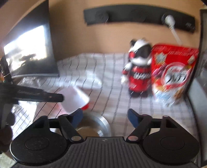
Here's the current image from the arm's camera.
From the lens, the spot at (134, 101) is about 39.4cm away.
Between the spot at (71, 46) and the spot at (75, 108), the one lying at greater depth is the spot at (71, 46).
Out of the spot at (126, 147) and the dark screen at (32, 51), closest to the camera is the spot at (126, 147).
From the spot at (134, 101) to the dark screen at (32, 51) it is 61.9cm.
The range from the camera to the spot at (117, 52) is 42.3cm.
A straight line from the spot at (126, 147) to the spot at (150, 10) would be 41.9cm long.
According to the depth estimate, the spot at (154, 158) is 3.4cm from the camera.
